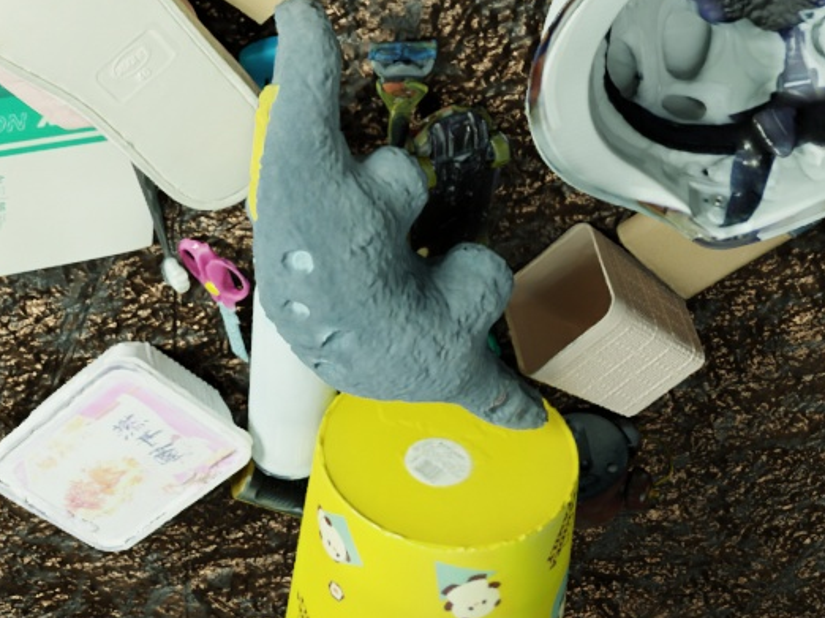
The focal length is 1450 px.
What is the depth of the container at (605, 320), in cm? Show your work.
Edges: (522, 268), (667, 392)
True span across the line of sight ~ 13.6 cm
Span in pixels = sqrt((667 - 522)**2 + (392 - 268)**2) = 191 px
Distance from the camera = focal length * true span / span in pixels = 1450 * 13.6 / 191 = 103.2 cm
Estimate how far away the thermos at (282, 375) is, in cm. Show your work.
Edges: (255, 287), (300, 479)
True span across the line of sight ~ 14.0 cm
Span in pixels = sqrt((300 - 255)**2 + (479 - 287)**2) = 197 px
Distance from the camera = focal length * true span / span in pixels = 1450 * 14.0 / 197 = 103.0 cm
